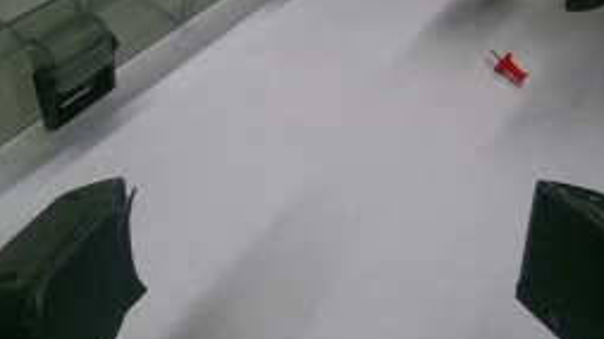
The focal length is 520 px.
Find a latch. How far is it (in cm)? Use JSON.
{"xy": [72, 53], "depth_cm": 14.5}
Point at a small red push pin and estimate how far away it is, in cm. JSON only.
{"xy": [507, 68], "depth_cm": 22.8}
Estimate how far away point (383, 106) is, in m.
0.205
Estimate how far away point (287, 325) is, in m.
0.148
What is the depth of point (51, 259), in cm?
6.9
